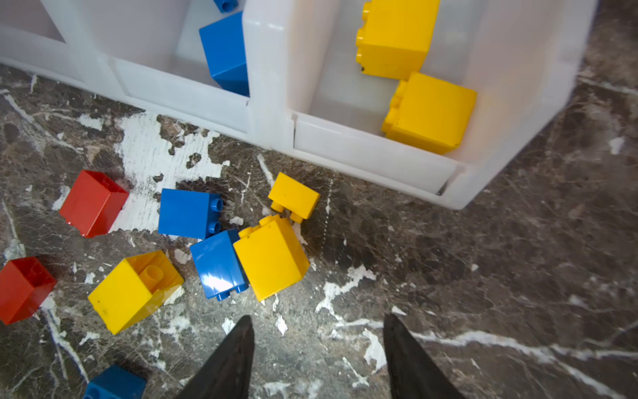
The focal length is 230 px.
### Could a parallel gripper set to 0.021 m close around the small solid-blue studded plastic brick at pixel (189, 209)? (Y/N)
N.

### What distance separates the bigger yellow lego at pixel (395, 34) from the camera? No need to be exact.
0.13 m.

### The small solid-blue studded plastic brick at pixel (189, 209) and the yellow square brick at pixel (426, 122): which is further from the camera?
The small solid-blue studded plastic brick.

